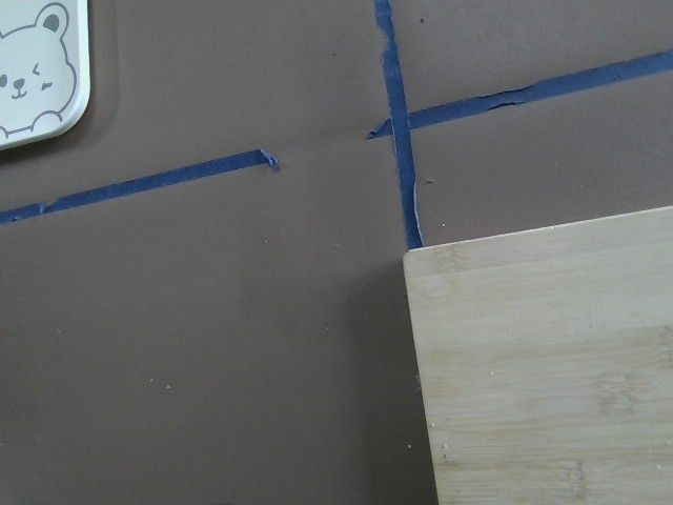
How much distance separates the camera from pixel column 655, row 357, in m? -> Roughly 0.223 m from the viewpoint.
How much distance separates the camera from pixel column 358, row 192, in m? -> Roughly 0.290 m from the viewpoint.
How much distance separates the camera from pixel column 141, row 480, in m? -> Roughly 0.319 m from the viewpoint.
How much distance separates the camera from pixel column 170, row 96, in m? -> Roughly 0.338 m from the viewpoint.
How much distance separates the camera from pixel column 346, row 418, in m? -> Roughly 0.281 m from the viewpoint.
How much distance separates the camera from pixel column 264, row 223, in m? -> Roughly 0.307 m from the viewpoint.
